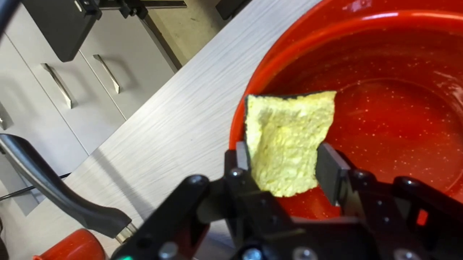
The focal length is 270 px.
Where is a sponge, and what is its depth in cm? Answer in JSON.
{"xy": [291, 124], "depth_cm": 15.5}
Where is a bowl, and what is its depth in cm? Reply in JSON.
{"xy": [387, 118], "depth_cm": 17.3}
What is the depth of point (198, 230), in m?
0.117
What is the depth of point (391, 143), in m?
0.177
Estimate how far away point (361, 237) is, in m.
0.089
